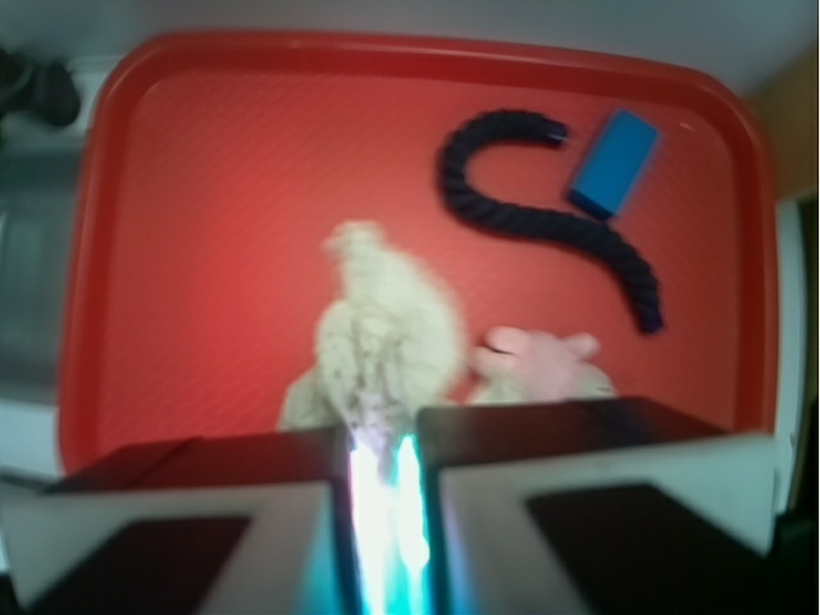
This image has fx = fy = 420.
To place the tray near (237, 144) at the horizontal centre of the image, should we move it left or right? -> right
To get to the tray near (237, 144), must the blue sponge near (610, 169) move right or left in the picture? -> left
Is the blue sponge near (610, 169) too wide to fit in a gripper that opens to 5 centimeters? -> No.
